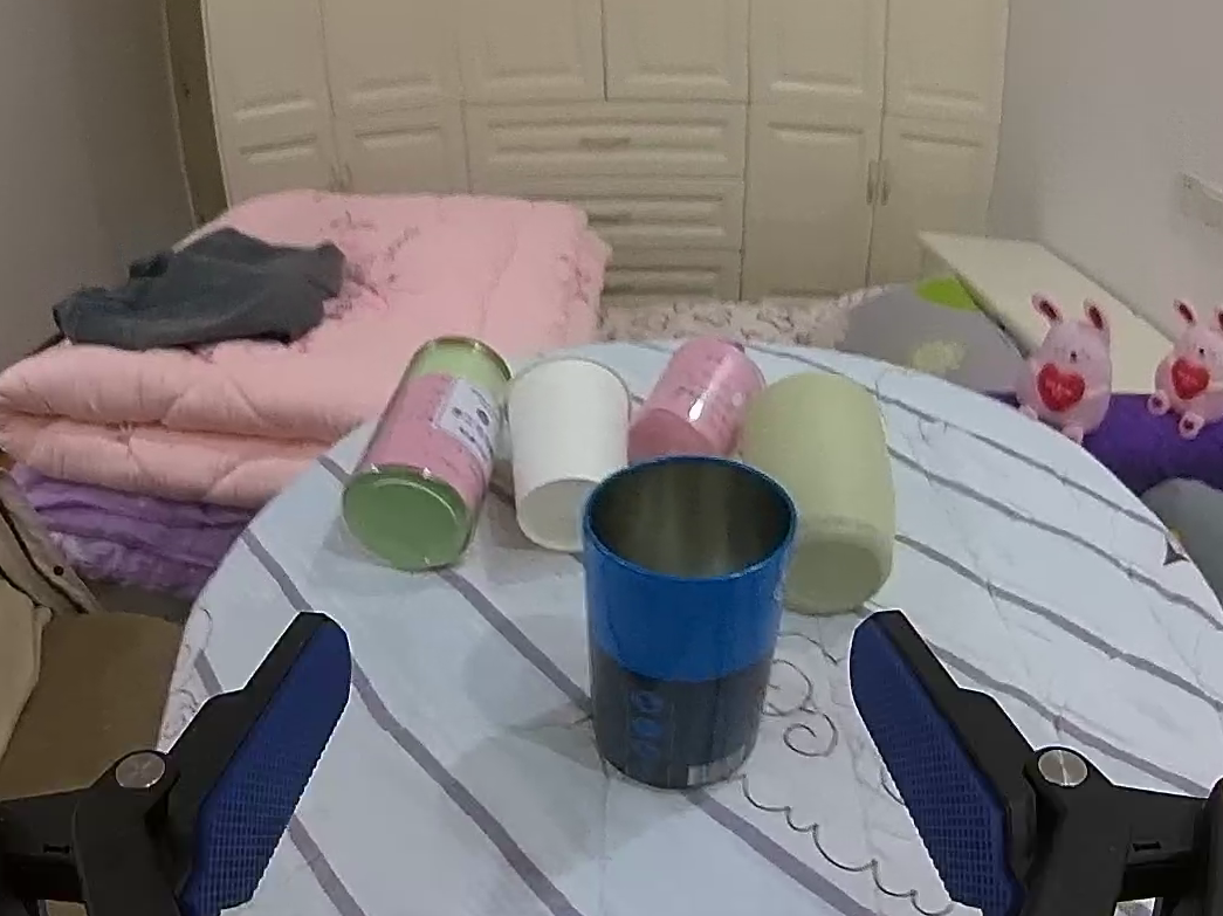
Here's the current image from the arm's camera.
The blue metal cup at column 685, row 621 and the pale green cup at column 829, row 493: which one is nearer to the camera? The blue metal cup sits closer.
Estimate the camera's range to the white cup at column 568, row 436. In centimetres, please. The white cup at column 568, row 436 sits about 35.2 cm away.
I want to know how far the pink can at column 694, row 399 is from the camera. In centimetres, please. 37.9 cm or so.
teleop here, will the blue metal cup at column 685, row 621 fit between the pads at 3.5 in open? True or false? true
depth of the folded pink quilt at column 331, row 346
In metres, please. Maybe 0.942 m.
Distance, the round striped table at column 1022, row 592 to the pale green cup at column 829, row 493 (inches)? I'd say 5.1 in.
